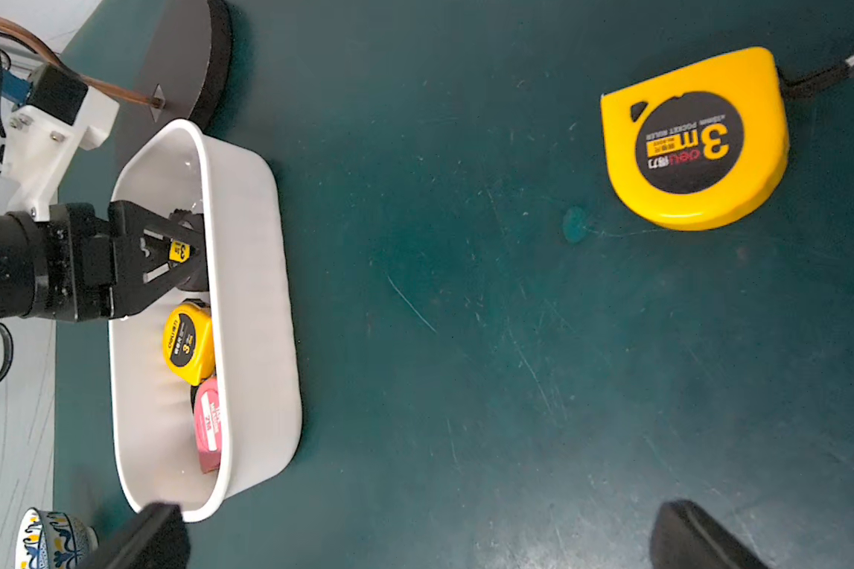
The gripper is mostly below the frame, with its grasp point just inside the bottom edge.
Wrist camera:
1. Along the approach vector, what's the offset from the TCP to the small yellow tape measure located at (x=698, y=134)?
4.6 in
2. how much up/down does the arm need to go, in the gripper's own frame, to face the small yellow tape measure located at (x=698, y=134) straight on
Up 1.7 in
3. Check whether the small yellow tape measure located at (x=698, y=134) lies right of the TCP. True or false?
True
